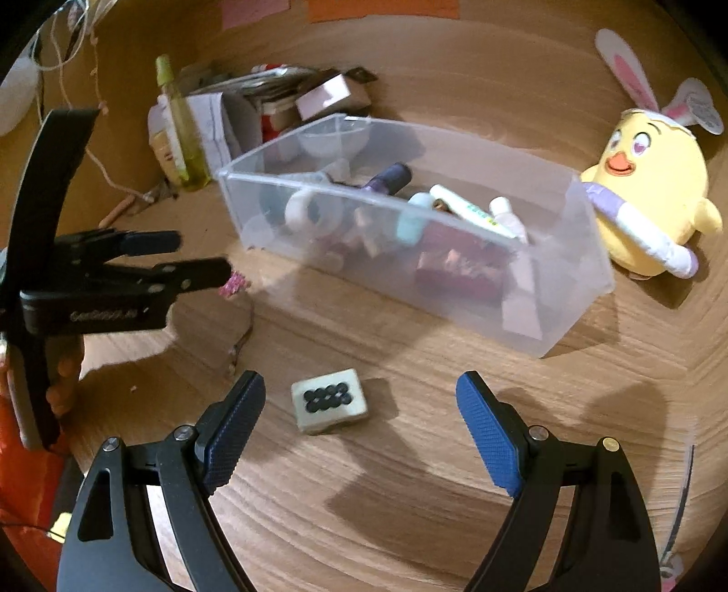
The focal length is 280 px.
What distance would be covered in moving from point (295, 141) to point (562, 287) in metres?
0.239

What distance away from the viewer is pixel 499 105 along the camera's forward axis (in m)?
0.248

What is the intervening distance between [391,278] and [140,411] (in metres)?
0.190

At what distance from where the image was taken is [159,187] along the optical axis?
0.360 m

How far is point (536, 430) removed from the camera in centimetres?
6.8

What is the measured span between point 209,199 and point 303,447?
0.322 m

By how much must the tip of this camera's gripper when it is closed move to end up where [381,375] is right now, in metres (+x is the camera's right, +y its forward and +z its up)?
(0.012, 0.023, -0.003)

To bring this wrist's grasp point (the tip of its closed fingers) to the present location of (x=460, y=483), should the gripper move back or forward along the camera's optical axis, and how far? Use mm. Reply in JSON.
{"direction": "back", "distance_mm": 19}

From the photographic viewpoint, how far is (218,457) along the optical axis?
64 millimetres

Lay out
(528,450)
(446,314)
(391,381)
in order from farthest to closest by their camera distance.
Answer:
(446,314) → (391,381) → (528,450)

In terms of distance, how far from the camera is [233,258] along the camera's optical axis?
8.92 inches

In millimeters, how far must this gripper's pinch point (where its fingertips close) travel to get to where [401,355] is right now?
39

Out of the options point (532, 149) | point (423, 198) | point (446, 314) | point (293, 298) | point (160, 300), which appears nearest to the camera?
point (160, 300)

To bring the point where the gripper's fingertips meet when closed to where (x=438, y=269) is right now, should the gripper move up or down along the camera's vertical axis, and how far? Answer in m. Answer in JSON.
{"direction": "up", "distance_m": 0.055}

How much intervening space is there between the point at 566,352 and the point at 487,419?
0.119 meters

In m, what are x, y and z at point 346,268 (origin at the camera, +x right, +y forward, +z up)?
(-0.008, 0.189, 0.024)

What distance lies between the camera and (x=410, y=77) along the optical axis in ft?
0.885

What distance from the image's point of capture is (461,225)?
0.117 meters

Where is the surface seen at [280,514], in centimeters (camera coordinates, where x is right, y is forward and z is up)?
(-3.7, 10.4, -10.1)

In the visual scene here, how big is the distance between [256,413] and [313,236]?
0.120m

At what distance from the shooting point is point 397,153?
0.845 ft

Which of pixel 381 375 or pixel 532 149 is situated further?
pixel 532 149

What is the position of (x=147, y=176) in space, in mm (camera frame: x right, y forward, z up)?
(-380, 365, 228)

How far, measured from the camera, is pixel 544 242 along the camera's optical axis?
22.4 centimetres

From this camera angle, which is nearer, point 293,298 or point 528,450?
point 528,450

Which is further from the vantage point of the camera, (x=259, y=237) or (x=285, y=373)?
(x=259, y=237)

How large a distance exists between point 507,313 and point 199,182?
41.7 centimetres
